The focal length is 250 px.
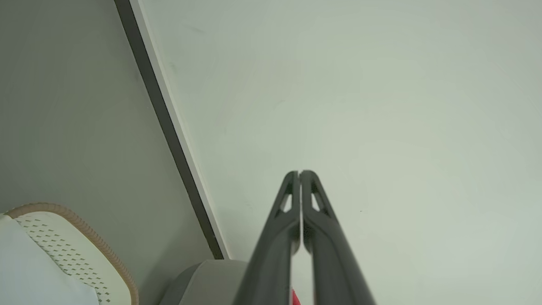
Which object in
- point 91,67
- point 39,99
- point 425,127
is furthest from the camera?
point 425,127

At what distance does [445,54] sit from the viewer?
22.80 inches

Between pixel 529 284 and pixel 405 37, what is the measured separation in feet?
3.659

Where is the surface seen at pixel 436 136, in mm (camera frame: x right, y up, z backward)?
(475, 48, -676)

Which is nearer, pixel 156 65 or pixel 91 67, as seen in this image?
pixel 91 67

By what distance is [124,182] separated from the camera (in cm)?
65.1

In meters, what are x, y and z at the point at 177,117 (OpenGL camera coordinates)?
(-0.276, 0.104, -0.776)

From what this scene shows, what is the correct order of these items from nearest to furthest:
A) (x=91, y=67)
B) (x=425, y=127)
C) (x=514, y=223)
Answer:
(x=91, y=67) < (x=425, y=127) < (x=514, y=223)

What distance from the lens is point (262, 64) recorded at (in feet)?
2.201

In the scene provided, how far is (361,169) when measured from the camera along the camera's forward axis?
76.5 centimetres

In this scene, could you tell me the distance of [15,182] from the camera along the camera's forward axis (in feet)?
1.394

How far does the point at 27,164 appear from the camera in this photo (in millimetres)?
446

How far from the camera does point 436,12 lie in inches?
21.43

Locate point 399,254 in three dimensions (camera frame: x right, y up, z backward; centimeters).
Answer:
(48.8, -38.8, -90.2)

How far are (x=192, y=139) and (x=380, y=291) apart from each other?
97.6 cm

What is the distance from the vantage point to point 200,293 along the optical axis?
0.657m

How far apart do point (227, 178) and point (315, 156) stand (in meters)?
0.307

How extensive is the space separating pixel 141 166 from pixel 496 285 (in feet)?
4.501

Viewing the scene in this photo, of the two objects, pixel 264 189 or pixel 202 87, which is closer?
pixel 202 87

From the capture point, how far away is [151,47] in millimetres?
689

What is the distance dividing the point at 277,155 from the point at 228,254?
52.1 cm

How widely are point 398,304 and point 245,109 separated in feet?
3.503
